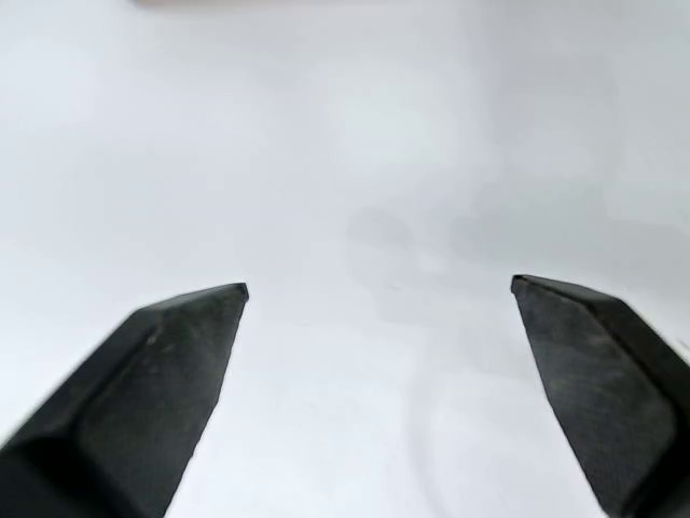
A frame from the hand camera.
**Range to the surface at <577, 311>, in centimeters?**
approx. 6.9 centimeters

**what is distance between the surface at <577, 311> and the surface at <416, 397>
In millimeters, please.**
approx. 83 millimeters

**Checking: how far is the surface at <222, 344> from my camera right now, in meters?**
approx. 0.086 meters

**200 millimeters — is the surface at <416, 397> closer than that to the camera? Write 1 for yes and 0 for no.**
1

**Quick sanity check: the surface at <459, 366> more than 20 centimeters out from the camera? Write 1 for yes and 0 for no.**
0

